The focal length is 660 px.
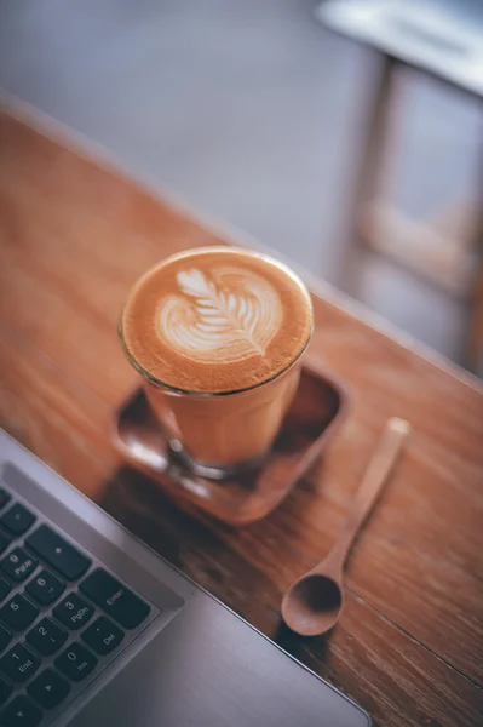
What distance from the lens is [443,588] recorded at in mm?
473

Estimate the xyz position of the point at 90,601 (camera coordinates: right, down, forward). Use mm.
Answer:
(-101, 158, 437)

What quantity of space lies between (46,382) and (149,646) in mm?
257

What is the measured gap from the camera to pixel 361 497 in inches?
19.8

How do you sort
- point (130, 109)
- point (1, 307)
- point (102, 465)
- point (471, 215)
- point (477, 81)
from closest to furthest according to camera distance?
1. point (102, 465)
2. point (1, 307)
3. point (477, 81)
4. point (471, 215)
5. point (130, 109)

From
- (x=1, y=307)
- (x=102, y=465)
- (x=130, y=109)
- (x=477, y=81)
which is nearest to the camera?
(x=102, y=465)

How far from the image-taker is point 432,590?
47 cm

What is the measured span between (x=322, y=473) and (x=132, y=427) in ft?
0.53

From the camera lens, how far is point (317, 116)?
190 centimetres

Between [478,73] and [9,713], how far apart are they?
108 centimetres

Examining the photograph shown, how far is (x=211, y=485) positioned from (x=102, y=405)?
0.40 ft

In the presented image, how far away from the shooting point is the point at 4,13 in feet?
7.20

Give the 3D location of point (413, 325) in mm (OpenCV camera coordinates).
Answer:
(375, -83, 1429)

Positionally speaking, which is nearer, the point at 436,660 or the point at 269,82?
the point at 436,660

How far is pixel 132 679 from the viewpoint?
0.42 meters

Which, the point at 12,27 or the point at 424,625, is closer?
the point at 424,625

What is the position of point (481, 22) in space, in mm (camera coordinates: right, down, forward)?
(430, -611, 1176)

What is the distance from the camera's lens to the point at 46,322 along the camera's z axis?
2.04ft

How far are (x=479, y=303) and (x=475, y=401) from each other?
0.80 metres

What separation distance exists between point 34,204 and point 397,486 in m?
0.48

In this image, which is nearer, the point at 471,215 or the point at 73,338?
the point at 73,338

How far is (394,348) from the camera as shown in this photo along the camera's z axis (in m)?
0.59

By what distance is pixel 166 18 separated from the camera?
218 centimetres
